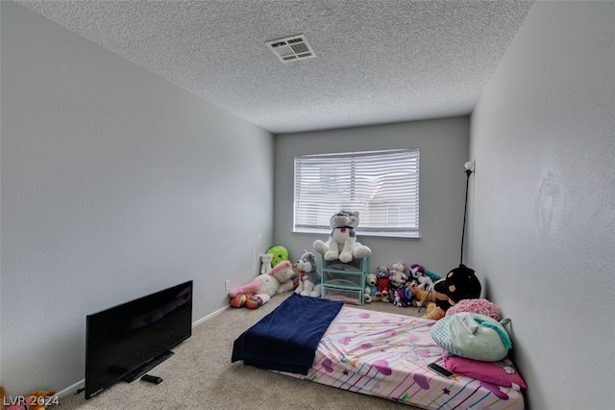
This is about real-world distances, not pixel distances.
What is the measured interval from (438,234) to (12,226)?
402 cm

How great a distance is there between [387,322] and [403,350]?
46cm

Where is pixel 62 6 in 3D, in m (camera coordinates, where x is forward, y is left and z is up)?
(1.60, 1.42, 1.15)

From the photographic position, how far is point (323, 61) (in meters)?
2.18

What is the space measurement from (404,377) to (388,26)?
7.34 feet

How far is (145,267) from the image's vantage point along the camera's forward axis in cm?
235

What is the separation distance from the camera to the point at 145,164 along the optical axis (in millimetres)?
2352

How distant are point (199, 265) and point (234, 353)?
43.3 inches

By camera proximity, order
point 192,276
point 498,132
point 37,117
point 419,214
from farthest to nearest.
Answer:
point 419,214 → point 192,276 → point 498,132 → point 37,117

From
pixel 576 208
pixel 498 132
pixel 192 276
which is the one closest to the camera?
pixel 576 208

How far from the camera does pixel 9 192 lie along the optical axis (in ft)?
5.14

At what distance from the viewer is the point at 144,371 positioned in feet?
6.87

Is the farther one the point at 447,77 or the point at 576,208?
the point at 447,77

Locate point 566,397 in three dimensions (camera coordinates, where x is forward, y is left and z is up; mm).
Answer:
(1095, -1029, -762)

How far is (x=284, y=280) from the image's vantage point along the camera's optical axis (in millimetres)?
3949

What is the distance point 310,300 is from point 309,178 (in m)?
2.04

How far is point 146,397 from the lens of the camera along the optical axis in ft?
5.99

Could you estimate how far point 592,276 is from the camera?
956mm

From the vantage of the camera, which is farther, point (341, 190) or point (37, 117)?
point (341, 190)

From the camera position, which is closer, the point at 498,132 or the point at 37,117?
the point at 37,117

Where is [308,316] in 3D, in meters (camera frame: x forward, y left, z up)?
(2.55, -0.01, -1.03)

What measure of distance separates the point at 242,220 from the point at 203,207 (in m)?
0.77

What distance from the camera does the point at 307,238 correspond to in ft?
14.1
